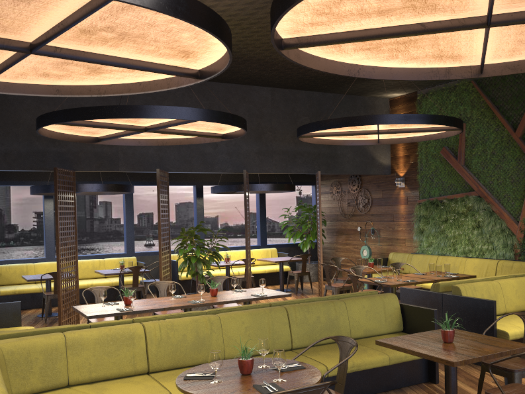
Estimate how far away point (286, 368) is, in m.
4.23
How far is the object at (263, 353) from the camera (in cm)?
430.7
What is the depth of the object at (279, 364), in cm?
394.0
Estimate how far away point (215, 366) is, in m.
3.90
